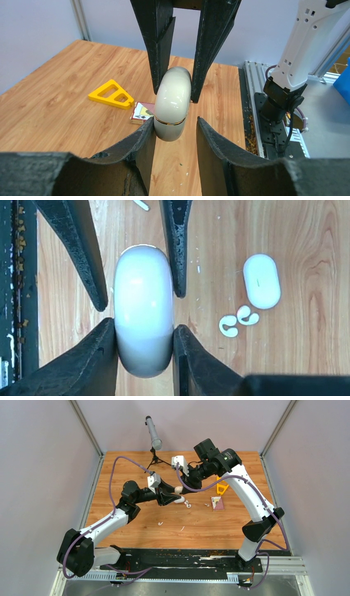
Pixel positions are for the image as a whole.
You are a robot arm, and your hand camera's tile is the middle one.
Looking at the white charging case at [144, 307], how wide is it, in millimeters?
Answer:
22 mm
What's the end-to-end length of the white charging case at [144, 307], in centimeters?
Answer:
5.2 cm
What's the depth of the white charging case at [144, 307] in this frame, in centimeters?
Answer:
12.2 cm
